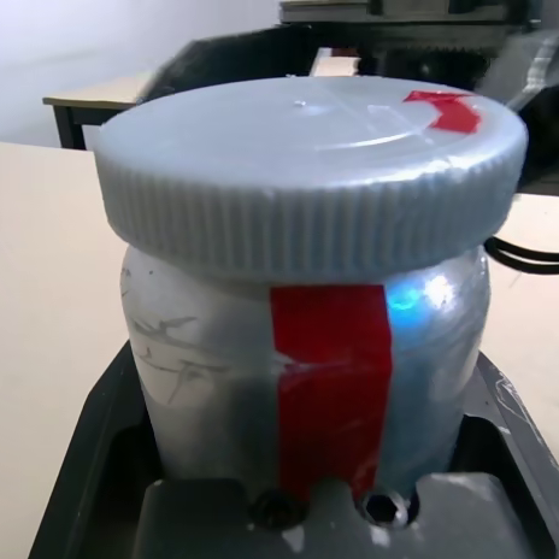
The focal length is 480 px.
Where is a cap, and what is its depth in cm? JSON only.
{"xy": [304, 180], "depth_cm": 5.0}
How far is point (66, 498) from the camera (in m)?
0.067
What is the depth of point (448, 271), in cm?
6.0
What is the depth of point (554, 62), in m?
0.120
